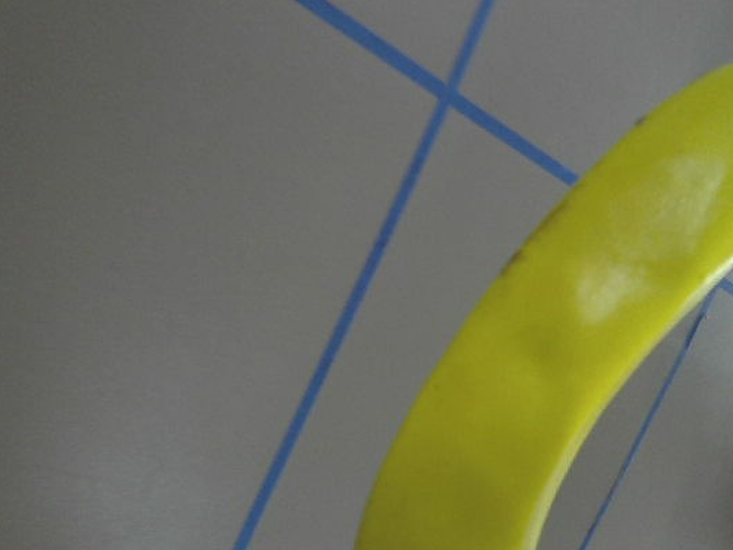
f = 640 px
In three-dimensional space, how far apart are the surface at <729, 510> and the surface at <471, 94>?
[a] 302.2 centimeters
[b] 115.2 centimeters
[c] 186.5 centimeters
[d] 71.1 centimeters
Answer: [d]
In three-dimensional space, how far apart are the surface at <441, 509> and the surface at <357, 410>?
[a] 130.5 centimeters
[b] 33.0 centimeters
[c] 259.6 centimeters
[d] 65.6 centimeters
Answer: [b]
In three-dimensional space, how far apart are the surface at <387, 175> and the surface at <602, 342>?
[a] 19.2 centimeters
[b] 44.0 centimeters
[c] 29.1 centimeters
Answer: [c]
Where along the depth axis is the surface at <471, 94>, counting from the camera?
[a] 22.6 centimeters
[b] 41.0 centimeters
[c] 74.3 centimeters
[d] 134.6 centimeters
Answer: [b]
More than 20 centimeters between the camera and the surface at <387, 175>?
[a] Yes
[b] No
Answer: [a]
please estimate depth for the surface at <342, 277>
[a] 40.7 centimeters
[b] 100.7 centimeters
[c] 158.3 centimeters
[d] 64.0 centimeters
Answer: [a]
